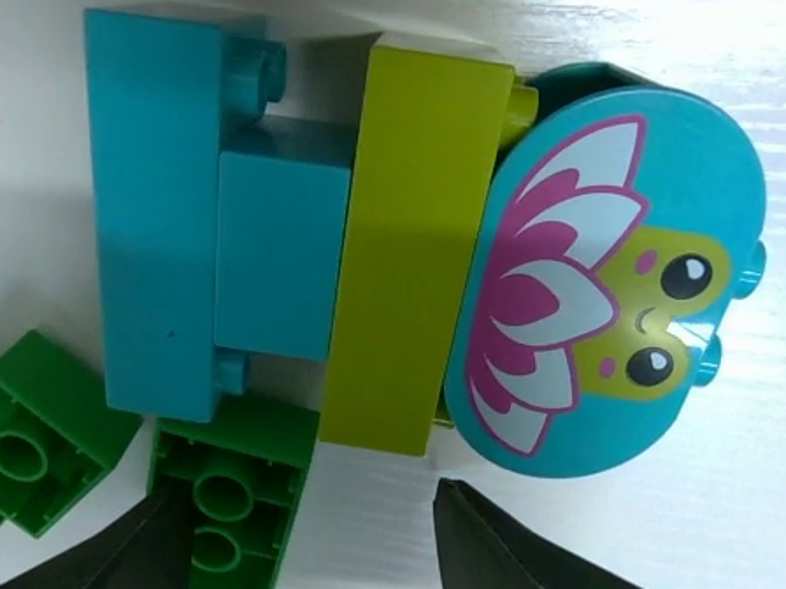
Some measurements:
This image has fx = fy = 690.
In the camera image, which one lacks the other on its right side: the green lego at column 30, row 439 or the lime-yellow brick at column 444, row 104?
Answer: the lime-yellow brick
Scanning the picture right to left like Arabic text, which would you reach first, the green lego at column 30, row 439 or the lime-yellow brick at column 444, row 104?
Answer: the lime-yellow brick
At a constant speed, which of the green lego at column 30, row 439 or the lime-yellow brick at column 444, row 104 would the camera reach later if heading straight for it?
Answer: the green lego
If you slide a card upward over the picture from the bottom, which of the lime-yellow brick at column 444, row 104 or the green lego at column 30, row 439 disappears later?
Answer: the lime-yellow brick
